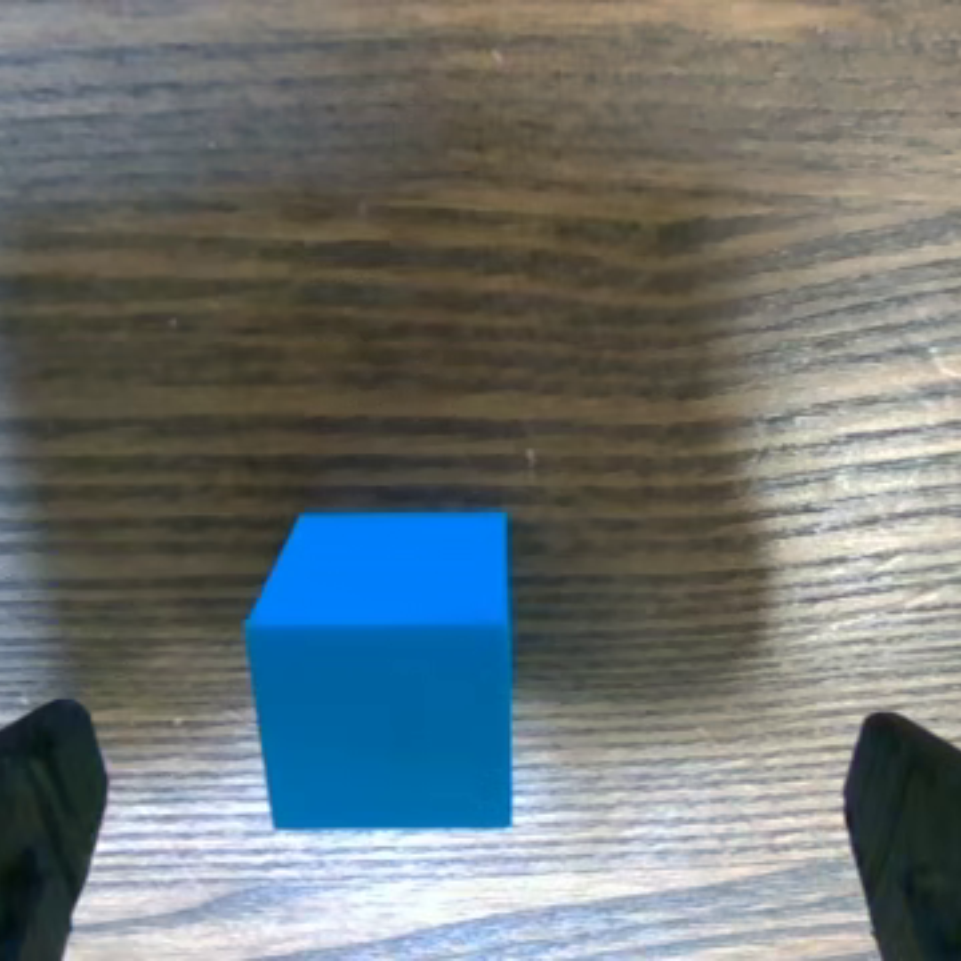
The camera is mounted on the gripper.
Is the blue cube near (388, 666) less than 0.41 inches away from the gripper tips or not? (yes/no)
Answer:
No.
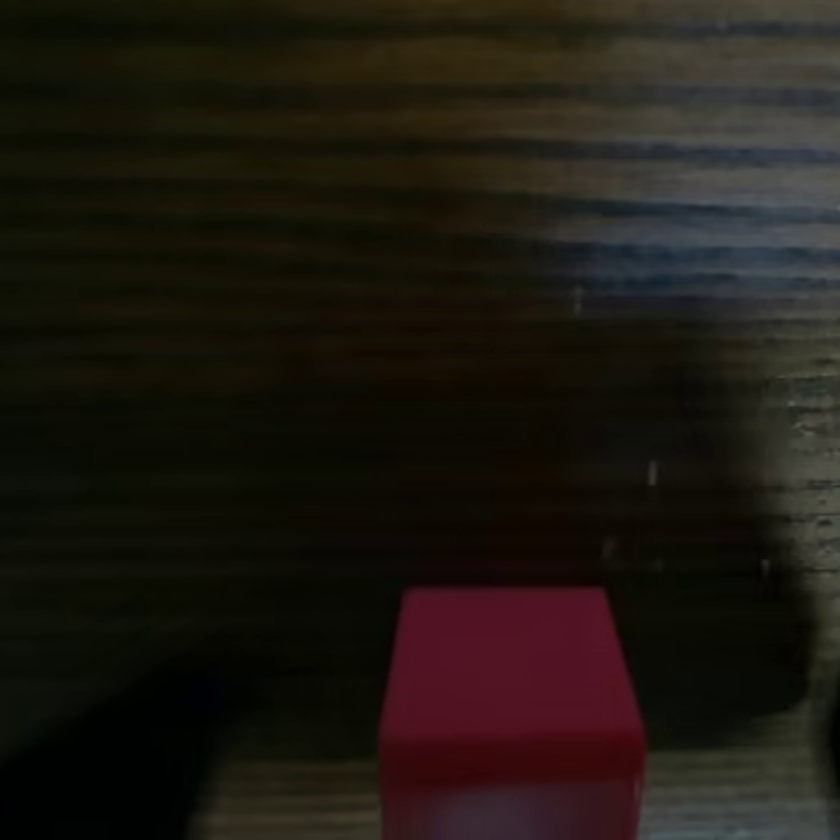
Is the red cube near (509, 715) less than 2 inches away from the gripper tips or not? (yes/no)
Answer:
Yes.
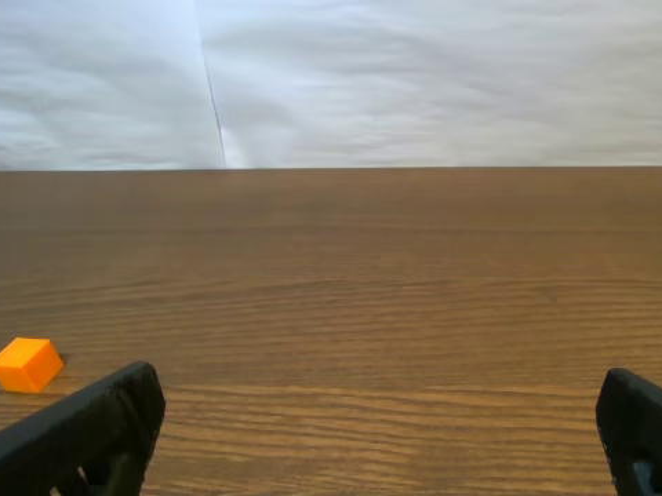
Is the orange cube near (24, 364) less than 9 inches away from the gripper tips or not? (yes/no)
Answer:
No.
